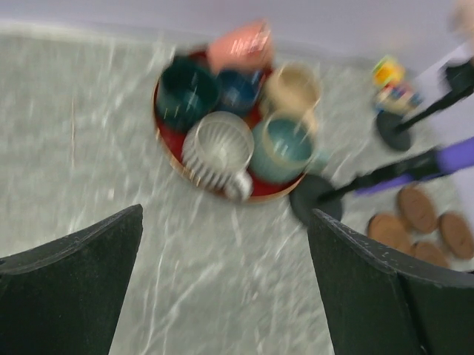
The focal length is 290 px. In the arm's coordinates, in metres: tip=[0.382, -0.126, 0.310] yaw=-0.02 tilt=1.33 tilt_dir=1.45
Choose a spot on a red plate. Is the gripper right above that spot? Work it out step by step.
Red plate: pixel (265, 191)
Spot straight below the gripper: (152, 272)
Error right in the image ≈ 0.164 m
Error up in the image ≈ 0.137 m
Image right, in the arm's axes = (cos(yaw), sin(yaw)) = (cos(-0.02), sin(-0.02)) = (1.000, -0.020)
Image up, in the arm's axes = (-sin(yaw), cos(yaw)) = (0.020, 1.000)
Move = error right × image right + error up × image up = 0.164 × (1.000, -0.020) + 0.137 × (0.020, 1.000) = (0.167, 0.134) m
Target = tip + move = (0.382, -0.126) + (0.167, 0.134) = (0.549, 0.008) m
Distance to move = √(0.167² + 0.134²) = 0.214 m
Lined up (within 0.02 m)? 0.214 ≥ 0.02, so no
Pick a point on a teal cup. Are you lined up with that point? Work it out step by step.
Teal cup: pixel (270, 160)
Spot straight below the gripper: (152, 272)
Error right in the image ≈ 0.140 m
Error up in the image ≈ 0.160 m
Image right, in the arm's axes = (cos(yaw), sin(yaw)) = (cos(-0.02), sin(-0.02)) = (1.000, -0.020)
Image up, in the arm's axes = (-sin(yaw), cos(yaw)) = (0.020, 1.000)
Move = error right × image right + error up × image up = 0.140 × (1.000, -0.020) + 0.160 × (0.020, 1.000) = (0.143, 0.157) m
Target = tip + move = (0.382, -0.126) + (0.143, 0.157) = (0.525, 0.031) m
Distance to move = √(0.143² + 0.157²) = 0.212 m
Lined up (within 0.02 m)? 0.212 ≥ 0.02, so no
